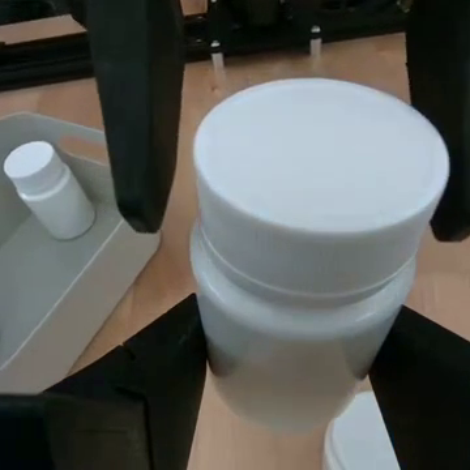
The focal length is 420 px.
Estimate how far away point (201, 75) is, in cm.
45.4
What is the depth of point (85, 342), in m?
0.271
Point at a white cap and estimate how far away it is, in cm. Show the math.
Location: (321, 156)
Edge pixels: (199, 188), (443, 188)
Size in pixels = 443 - 199 = 244 px
Physical size ≈ 3.2 cm
Depth = focal length * physical size / size in pixels = 420 * 3.2 / 244 = 5.5 cm
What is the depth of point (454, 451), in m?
0.064
